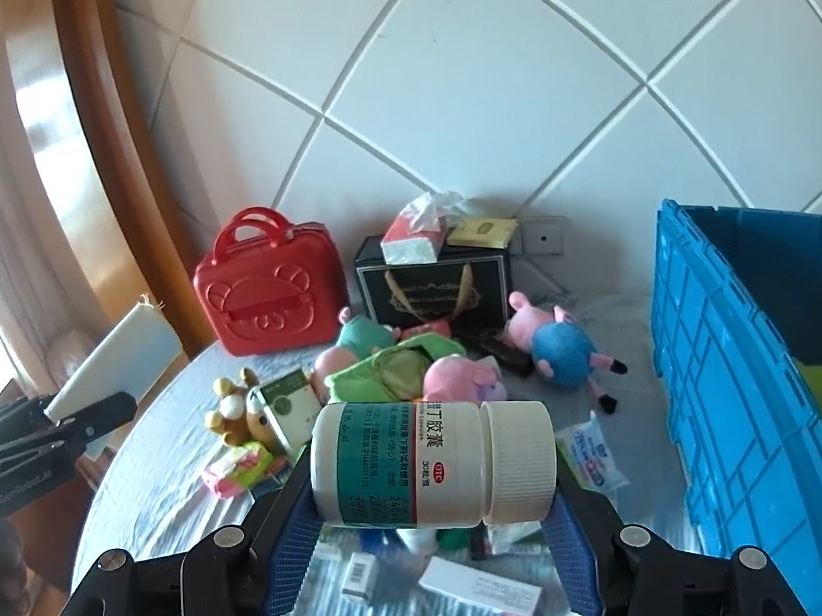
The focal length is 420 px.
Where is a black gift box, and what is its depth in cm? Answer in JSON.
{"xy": [431, 290], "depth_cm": 74.4}
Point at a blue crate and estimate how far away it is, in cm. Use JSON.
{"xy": [743, 423], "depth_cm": 26.5}
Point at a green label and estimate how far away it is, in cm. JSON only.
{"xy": [373, 432], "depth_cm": 9.7}
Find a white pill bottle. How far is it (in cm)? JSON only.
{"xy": [431, 463], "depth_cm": 9.4}
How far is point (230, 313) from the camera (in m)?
0.785
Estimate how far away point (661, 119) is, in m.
0.584
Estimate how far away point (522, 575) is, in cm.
43.6
